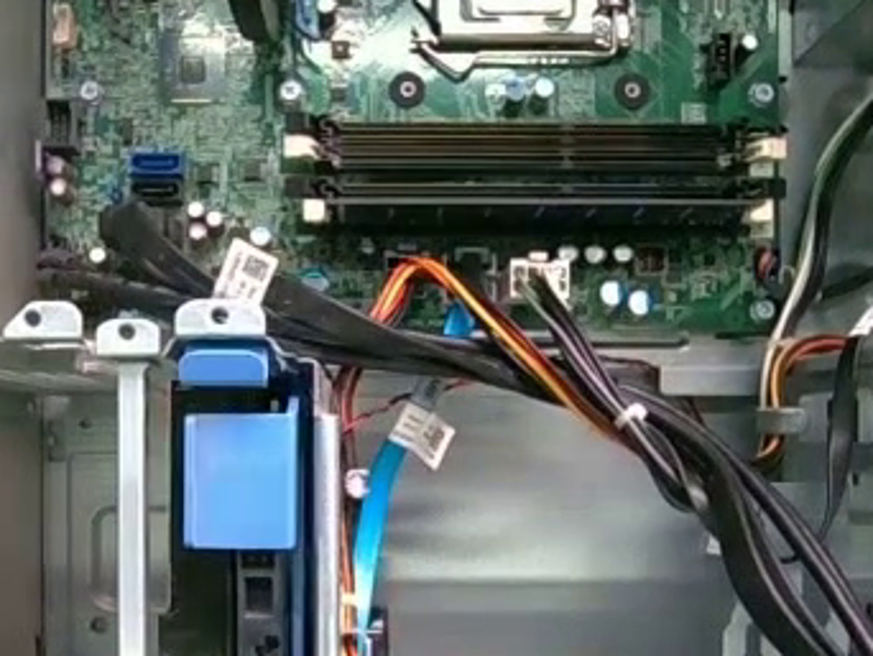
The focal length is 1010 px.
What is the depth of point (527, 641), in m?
0.354
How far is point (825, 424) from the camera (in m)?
0.298
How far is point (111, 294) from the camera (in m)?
0.285
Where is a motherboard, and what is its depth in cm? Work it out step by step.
Pixel: (353, 47)
Edges: (47, 81), (777, 81)
Apparent span = 777 - 47 = 730 px
Actual span ~ 24.4 cm
Depth = focal length * actual span / apparent span = 1010 * 24.4 / 730 = 33.8 cm
